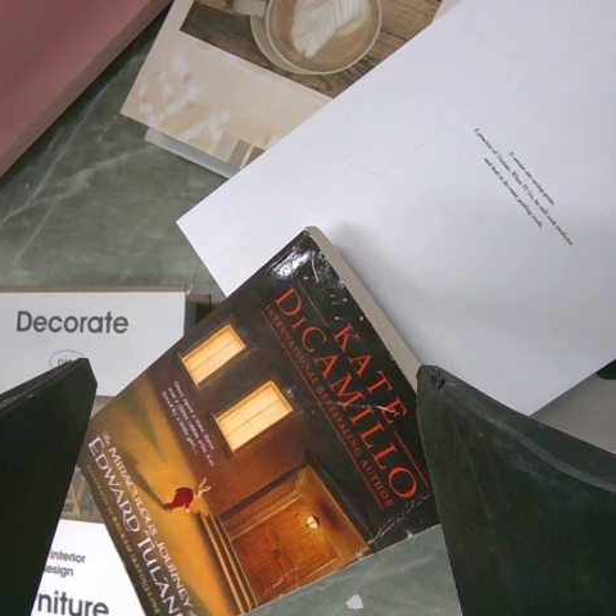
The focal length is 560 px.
**Question:** After turning the image a quarter turn clockwise, would the plain white paperback located at 538,168 sit above or below the glossy dark orange-brown paperback located at 268,488?
**Answer:** Below.

**Question:** An arrow drawn on the photo from the glossy dark orange-brown paperback located at 268,488 to the plain white paperback located at 538,168 points which way horizontally, left or right?
**Answer:** Right.

